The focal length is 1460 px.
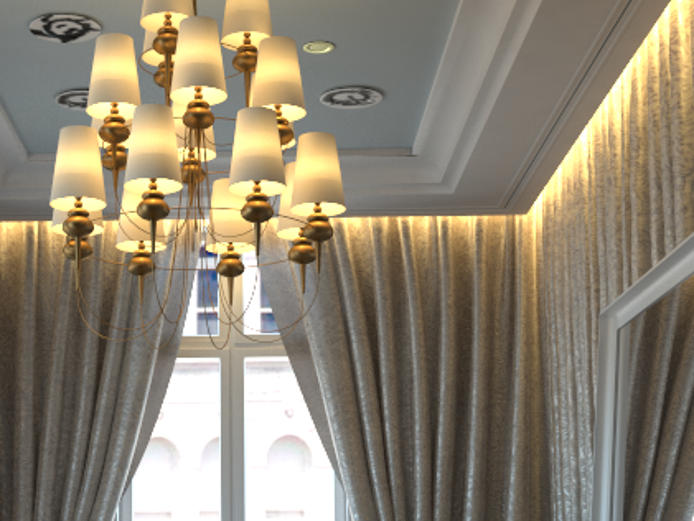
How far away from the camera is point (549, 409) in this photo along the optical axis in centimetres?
1154

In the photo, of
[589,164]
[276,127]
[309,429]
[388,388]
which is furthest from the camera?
[309,429]

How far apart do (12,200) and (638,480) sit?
5.66 meters

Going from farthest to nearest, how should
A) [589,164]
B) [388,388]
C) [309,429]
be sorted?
1. [309,429]
2. [388,388]
3. [589,164]

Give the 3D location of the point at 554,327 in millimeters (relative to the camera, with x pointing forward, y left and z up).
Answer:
(11433, -1593, -521)

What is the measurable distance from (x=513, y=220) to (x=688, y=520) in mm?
5673

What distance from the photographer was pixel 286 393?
1863 centimetres

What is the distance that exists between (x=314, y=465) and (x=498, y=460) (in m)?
6.82

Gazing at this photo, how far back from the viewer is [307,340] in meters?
12.0

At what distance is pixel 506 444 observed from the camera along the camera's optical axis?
11.9 metres

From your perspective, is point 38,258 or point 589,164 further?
point 38,258

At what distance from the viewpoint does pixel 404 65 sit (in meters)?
9.45

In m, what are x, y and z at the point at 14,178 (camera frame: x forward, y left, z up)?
(11.19, 2.57, 0.63)

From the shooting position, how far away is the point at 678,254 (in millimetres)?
7207

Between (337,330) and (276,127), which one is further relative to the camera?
(337,330)

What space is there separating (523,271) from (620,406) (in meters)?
3.76

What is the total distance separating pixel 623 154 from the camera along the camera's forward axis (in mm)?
9300

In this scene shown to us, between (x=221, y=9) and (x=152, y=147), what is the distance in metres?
2.33

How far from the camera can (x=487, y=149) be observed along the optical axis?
408 inches

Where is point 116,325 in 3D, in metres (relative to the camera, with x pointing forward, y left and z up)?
(11.73, 1.87, -0.52)

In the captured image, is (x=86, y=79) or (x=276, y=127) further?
(x=86, y=79)

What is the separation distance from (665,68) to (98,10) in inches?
127

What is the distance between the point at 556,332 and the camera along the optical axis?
1124 cm
